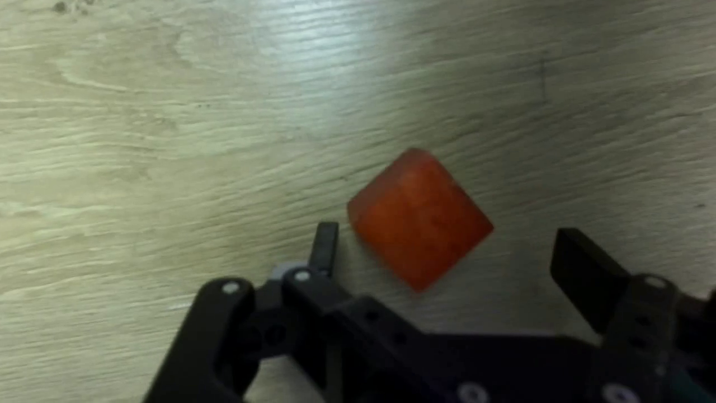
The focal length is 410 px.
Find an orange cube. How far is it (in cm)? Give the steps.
Position in the image: (418, 221)
Endpoints: (377, 254), (457, 184)
Span in pixels = √((457 - 377)² + (254 - 184)²) = 106 px
True span ≈ 4.0 cm
Depth = focal length × true span / span in pixels = 410 × 4.0 / 106 = 15.5 cm
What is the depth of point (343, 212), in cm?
18.5
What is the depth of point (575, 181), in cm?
18.7
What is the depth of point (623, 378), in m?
0.072
